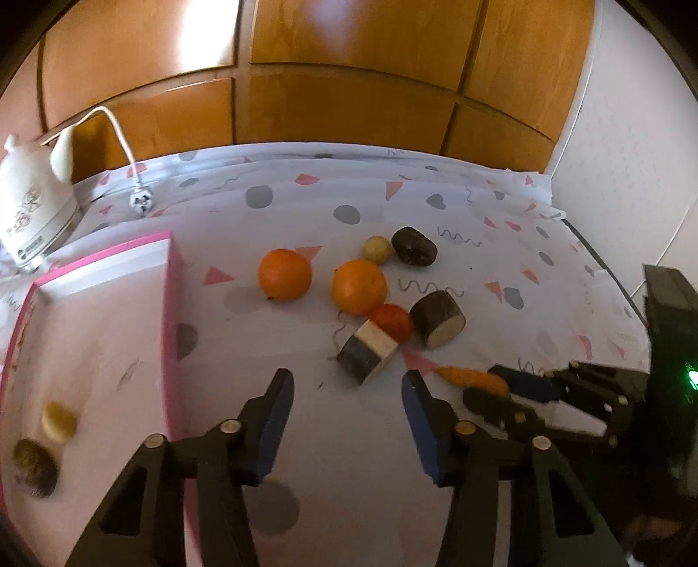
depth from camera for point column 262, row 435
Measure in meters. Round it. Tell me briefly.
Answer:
Looks like 0.08 m.
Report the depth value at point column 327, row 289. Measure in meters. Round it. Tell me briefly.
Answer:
Around 0.21 m.
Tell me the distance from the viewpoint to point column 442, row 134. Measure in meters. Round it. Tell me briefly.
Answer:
The depth is 0.42 m.
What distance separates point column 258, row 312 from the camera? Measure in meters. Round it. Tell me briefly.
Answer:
Looks like 0.18 m.
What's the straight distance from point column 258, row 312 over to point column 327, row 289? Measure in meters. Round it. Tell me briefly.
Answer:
Roughly 0.06 m in a straight line.
